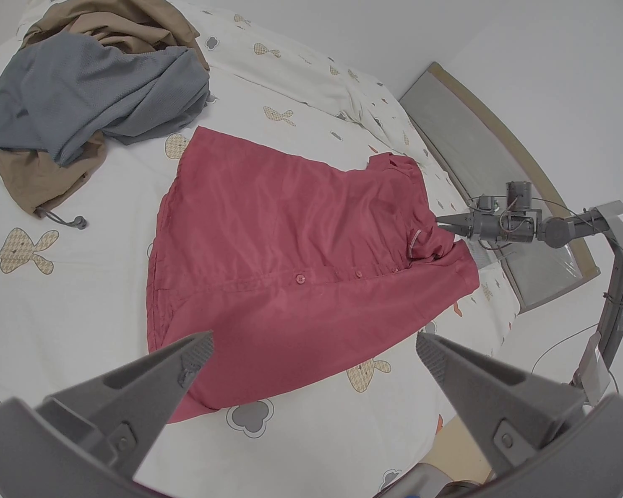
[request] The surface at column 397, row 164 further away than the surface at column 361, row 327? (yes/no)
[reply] Yes.
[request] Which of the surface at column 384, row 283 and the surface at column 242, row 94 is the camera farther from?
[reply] The surface at column 242, row 94.
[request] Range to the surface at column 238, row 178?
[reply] Around 29.0 centimetres.
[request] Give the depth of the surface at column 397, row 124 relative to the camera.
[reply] Around 70.5 centimetres.
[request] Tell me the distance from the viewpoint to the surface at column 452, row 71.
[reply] Around 100.4 centimetres.
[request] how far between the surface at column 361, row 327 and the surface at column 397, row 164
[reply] Around 40.9 centimetres.
